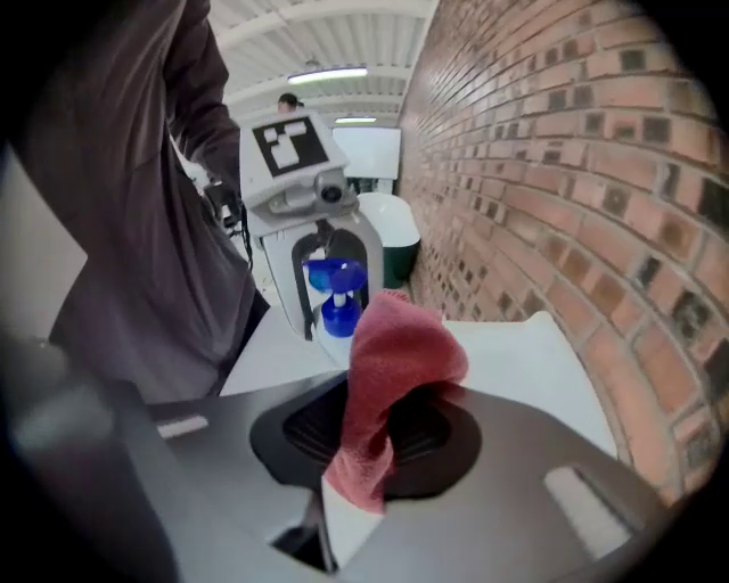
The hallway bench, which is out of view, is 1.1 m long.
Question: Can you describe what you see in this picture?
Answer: A reddish-pink cloth hangs at my gripper above a white surface, with a person in dark clothes and another device with a black-and-white marker beyond it, next to a brick wall.

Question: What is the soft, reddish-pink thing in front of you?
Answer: A piece of cloth.

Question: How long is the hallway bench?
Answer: The hallway bench is 1.1 m long.

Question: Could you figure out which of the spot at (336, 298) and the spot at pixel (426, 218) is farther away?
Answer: It's the spot at pixel (426, 218).

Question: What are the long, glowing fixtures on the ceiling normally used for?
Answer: They are used to light up the room.

